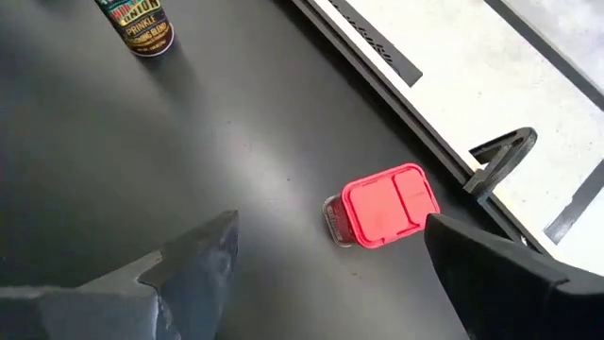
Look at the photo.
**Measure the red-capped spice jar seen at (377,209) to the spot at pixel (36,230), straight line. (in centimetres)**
approx. 28.4 cm

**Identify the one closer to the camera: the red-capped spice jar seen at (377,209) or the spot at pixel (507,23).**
the red-capped spice jar seen at (377,209)

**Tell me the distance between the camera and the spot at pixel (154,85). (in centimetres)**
approx. 30.0 cm

